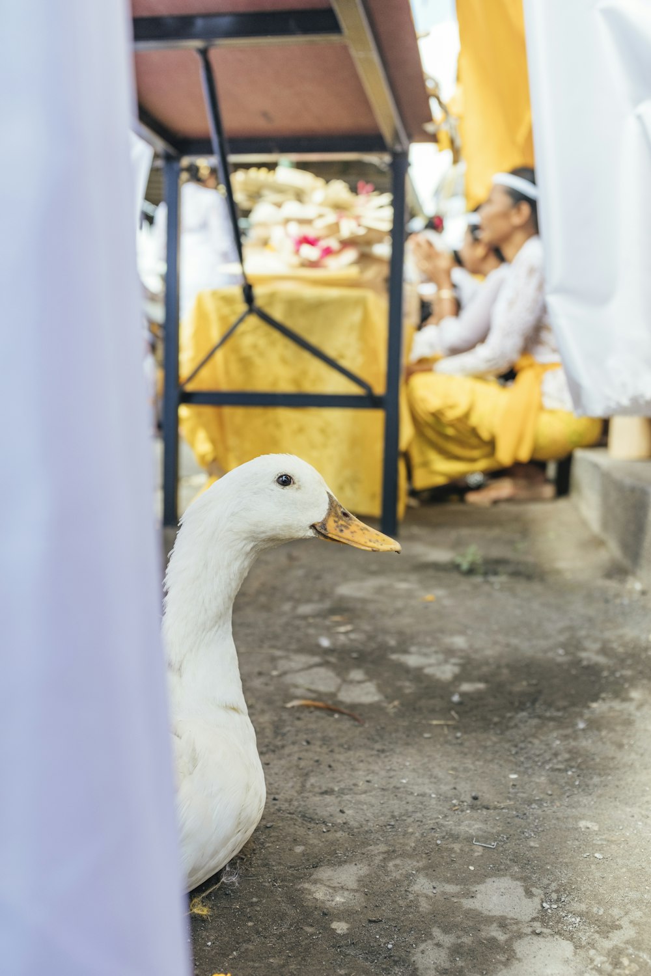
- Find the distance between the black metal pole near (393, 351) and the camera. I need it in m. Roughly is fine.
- 2.6m.
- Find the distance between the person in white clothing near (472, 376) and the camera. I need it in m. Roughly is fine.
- 3.2m.
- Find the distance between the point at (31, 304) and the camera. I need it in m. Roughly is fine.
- 1.2m.
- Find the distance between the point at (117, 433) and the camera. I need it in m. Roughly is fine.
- 1.2m.
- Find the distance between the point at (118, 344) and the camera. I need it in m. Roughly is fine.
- 1.2m.
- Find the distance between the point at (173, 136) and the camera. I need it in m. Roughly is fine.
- 2.6m.
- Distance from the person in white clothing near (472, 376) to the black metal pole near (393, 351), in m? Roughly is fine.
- 0.6m.
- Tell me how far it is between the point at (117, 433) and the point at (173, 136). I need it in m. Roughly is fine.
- 1.6m.
